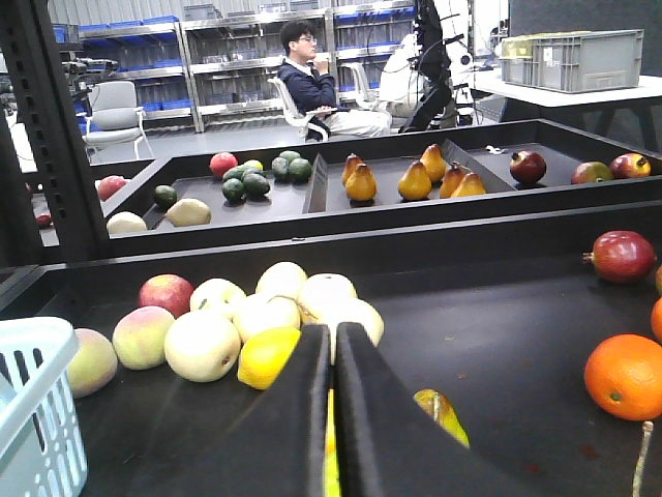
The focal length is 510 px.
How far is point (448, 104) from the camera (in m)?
2.51
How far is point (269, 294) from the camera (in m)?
0.66
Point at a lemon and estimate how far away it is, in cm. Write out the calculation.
Pixel: (265, 354)
Opposite edges: (248, 384), (279, 328)
Size in pixels = sqrt((279 - 248)^2 + (384 - 328)^2) = 64 px
Actual size ≈ 6.9 cm
Distance from the camera = focal length * actual size / size in pixels = 510 * 6.9 / 64 = 55.0 cm
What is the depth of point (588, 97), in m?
2.02
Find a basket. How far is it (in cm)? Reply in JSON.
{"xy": [42, 455], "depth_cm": 39.4}
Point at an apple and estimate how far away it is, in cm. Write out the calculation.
Pixel: (528, 165)
Opposite edges: (510, 167), (546, 167)
Size in pixels = 546 - 510 = 36 px
Actual size ≈ 7.9 cm
Distance from the camera = focal length * actual size / size in pixels = 510 * 7.9 / 36 = 111.9 cm
